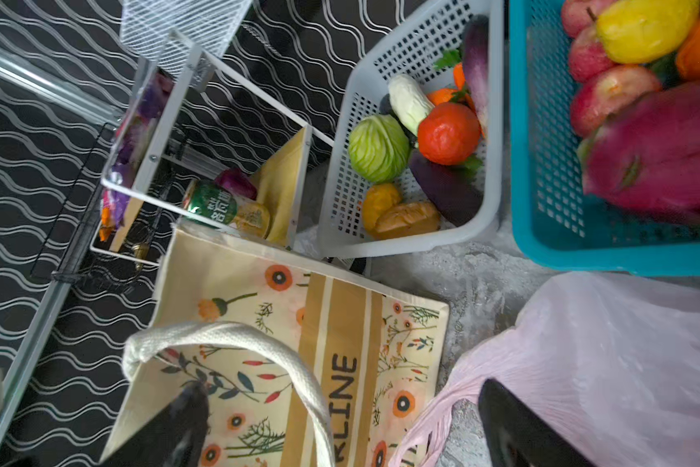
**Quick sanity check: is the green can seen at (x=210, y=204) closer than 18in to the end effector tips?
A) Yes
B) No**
A

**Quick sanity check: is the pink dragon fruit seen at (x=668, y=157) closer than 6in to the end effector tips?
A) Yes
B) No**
B

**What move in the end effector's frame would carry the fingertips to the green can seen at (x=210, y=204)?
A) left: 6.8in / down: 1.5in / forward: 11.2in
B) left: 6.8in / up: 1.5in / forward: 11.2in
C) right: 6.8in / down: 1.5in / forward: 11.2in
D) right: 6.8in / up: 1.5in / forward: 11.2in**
A

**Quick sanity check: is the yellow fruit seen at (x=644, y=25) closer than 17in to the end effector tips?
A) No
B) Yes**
B

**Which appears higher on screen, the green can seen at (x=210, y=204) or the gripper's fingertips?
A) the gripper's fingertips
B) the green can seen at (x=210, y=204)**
B

